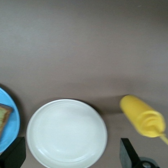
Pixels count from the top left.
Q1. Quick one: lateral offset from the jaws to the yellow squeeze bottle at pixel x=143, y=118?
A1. right 11.5cm

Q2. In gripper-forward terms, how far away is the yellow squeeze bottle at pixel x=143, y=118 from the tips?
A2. approx. 11.7cm

